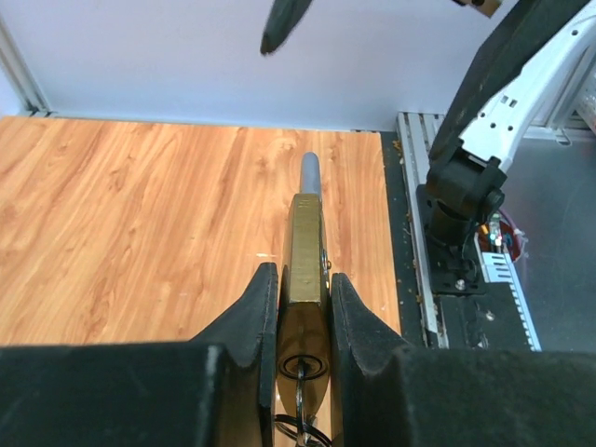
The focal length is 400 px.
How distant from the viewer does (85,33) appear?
0.714 m

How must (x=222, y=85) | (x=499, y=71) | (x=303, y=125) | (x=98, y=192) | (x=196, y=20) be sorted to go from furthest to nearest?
1. (x=303, y=125)
2. (x=222, y=85)
3. (x=196, y=20)
4. (x=98, y=192)
5. (x=499, y=71)

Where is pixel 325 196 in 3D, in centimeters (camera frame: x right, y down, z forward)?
(4.3, -4.1, 62.2)

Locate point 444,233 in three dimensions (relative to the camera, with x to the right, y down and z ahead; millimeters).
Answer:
(196, 13, 529)

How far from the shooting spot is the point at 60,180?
647 millimetres

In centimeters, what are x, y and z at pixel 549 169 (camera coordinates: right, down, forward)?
(42.8, -9.3, 66.4)

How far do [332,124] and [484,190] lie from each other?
424 mm

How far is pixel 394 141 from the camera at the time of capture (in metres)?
0.729

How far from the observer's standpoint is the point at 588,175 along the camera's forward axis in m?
0.654

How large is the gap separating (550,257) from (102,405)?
62.6 centimetres

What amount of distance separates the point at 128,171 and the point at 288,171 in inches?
10.23

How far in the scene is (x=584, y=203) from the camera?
60.9cm

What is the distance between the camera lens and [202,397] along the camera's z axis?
0.036m

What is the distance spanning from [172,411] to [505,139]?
47.4 centimetres

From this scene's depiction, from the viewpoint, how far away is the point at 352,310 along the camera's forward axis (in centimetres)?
10.0

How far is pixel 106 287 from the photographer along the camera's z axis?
0.515 metres

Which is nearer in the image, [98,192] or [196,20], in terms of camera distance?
[98,192]

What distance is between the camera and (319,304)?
4.11 inches

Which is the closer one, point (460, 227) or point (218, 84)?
point (460, 227)

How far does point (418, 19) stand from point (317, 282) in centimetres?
67.3

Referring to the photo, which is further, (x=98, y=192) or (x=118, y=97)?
(x=118, y=97)

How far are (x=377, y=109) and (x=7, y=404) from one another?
803 millimetres

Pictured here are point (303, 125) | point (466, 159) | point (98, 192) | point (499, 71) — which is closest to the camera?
point (499, 71)
